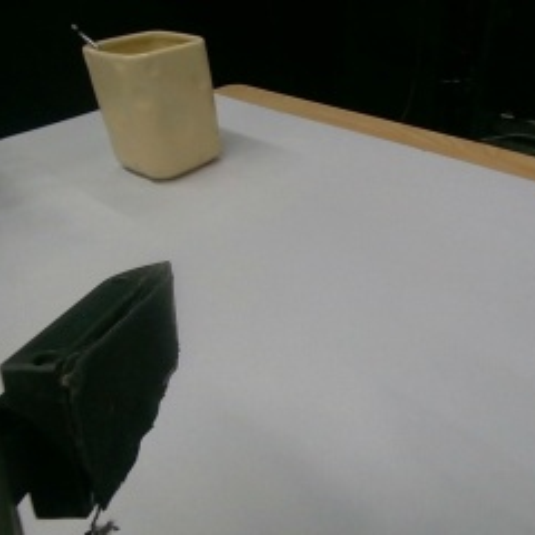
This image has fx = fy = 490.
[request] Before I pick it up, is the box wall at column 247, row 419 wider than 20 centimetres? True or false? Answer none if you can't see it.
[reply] none
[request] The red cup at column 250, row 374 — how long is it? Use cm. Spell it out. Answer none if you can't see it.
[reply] none
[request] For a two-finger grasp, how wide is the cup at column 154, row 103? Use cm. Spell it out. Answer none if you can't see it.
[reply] Ten centimetres.
